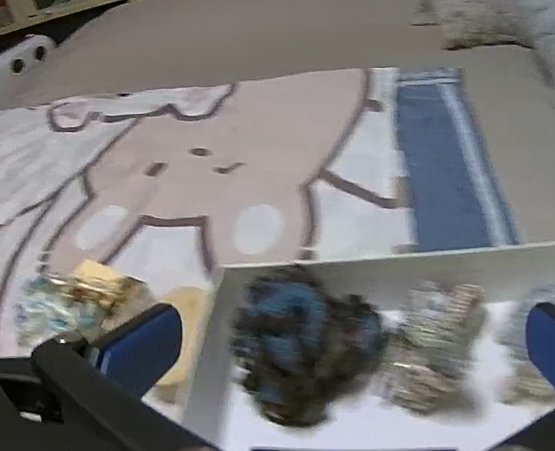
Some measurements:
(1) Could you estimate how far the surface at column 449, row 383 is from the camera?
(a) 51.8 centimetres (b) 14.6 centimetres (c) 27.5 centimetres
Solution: c
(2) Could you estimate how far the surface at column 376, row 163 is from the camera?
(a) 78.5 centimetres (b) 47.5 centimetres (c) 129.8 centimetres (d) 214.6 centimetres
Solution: b
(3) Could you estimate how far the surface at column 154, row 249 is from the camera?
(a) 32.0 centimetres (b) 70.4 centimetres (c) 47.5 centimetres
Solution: c
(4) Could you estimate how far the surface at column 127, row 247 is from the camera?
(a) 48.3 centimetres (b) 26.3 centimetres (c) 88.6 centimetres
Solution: a
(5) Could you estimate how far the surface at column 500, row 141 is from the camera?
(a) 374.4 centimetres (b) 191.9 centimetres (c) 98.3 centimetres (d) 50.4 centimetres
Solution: d
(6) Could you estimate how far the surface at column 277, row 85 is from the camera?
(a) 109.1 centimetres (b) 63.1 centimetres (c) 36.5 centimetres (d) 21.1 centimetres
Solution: b
